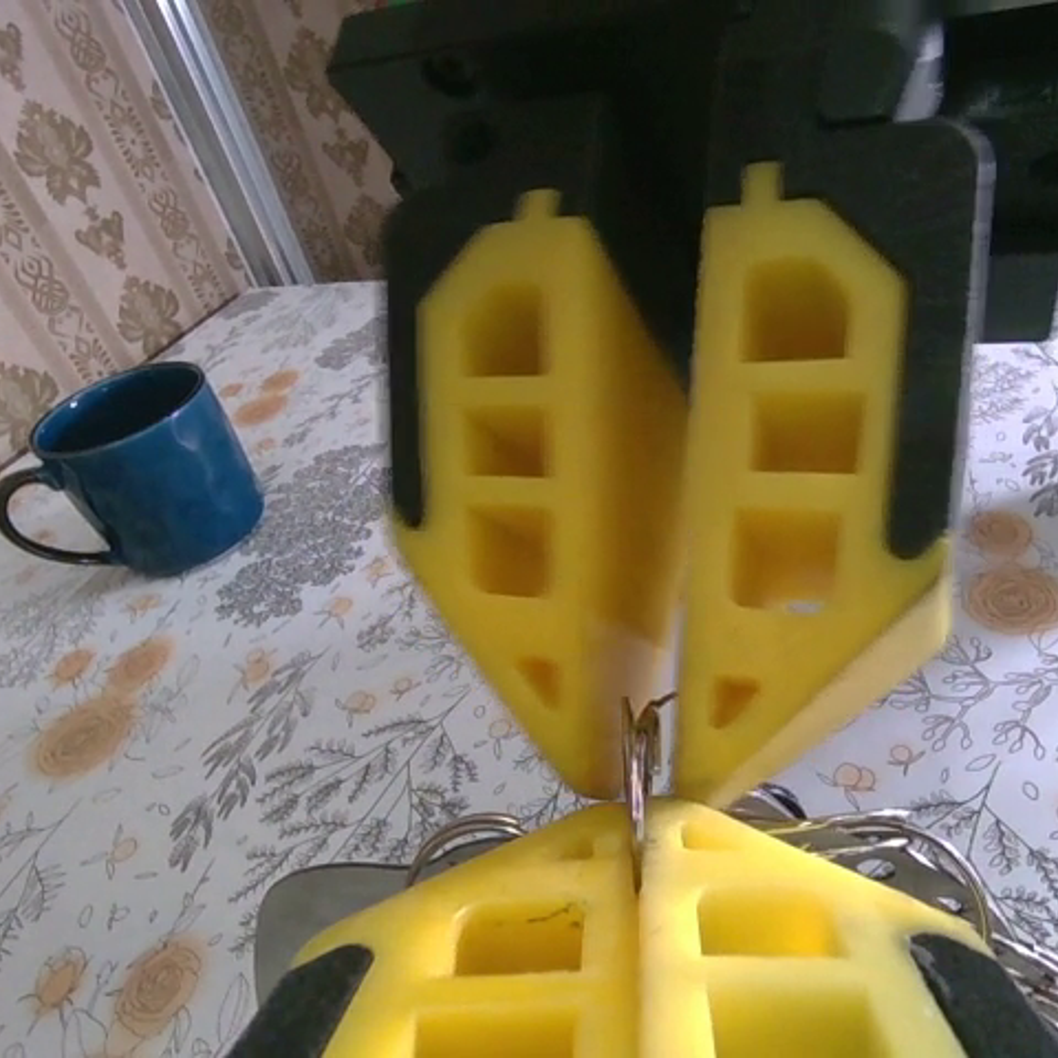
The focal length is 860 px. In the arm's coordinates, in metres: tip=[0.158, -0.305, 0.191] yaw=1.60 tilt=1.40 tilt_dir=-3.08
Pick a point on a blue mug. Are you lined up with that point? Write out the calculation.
Blue mug: pixel (144, 452)
Where the gripper would land if it went straight down: below the picture
Error right in the picture ≈ -0.255 m
Error up in the picture ≈ 0.297 m
Picture right, in the arm's axes = (cos(yaw), sin(yaw)) = (cos(1.60), sin(1.60)) = (-0.029, 1.000)
Picture up, in the arm's axes = (-sin(yaw), cos(yaw)) = (-1.000, -0.029)
Move = error right × picture right + error up × picture up = -0.255 × (-0.029, 1.000) + 0.297 × (-1.000, -0.029) = (-0.290, -0.264) m
Goal = tip + move = (0.158, -0.305) + (-0.290, -0.264) = (-0.132, -0.569) m
Length of the move = √((-0.290)² + (-0.264)²) = 0.392 m
Lined up (within 0.02 m)? 0.392 ≥ 0.02, so no
